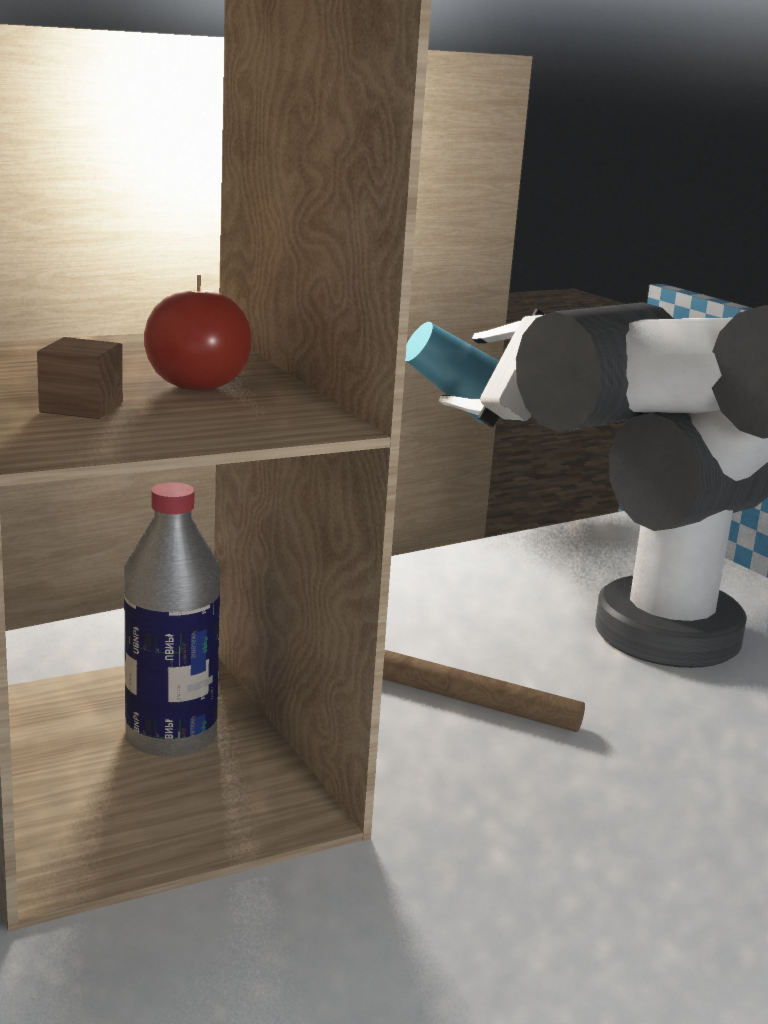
Input: whats closer to the camera the bottle at [171, 631] or the spot at pixel [429, 674]
Output: the bottle at [171, 631]
Input: camera to the cube at [80, 377] distance pls
Output: around 75.6 centimetres
Input: depth of the cup at [450, 362] relative to the spot at pixel [39, 877], how much more
Output: around 54.9 centimetres
Input: How far does the spot at pixel [256, 127] lie from the point of view of this shot?
Output: around 89.4 centimetres
Input: How far is the spot at pixel [287, 489] from where the picture was taken?
Output: around 91.7 centimetres
Input: Is the spot at pixel [285, 542] set back farther from the camera than the spot at pixel [113, 873]? Yes or no?
Output: yes
Input: Tell me the distance between the spot at pixel [287, 489] and the cup at [450, 362].
Output: around 47.6 centimetres
Input: What is the distance between the camera and the spot at pixel [44, 686]?
Output: around 102.6 centimetres
